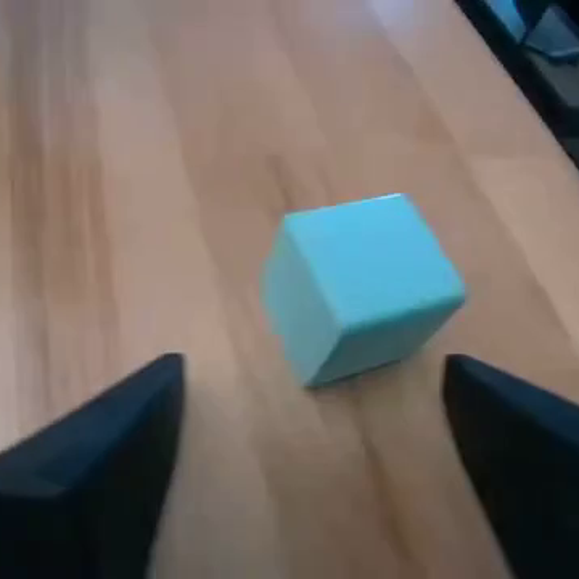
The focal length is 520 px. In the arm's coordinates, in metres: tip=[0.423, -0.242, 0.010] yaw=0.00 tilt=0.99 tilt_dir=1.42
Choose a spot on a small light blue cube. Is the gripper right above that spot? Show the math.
Small light blue cube: pixel (364, 287)
Where the gripper would land: (311, 385)
Gap right in the picture ≈ 0.004 m
Gap up in the picture ≈ 0.011 m
Picture right, in the arm's axes = (cos(yaw), sin(yaw)) = (cos(0.00), sin(0.00)) = (1.000, 0.000)
Picture up, in the arm's axes = (-sin(yaw), cos(yaw)) = (0.000, 1.000)
Move = gap right * picture right + gap up * picture up = 0.004 * (1.000, 0.000) + 0.011 * (0.000, 1.000) = (0.004, 0.011) m
Goal = tip + move = (0.423, -0.242) + (0.004, 0.011) = (0.427, -0.231) m
Distance to move = sqrt(0.004^2 + 0.011^2) = 0.012 m
Lined up (within 0.02 m)? 0.012 < 0.02, so yes
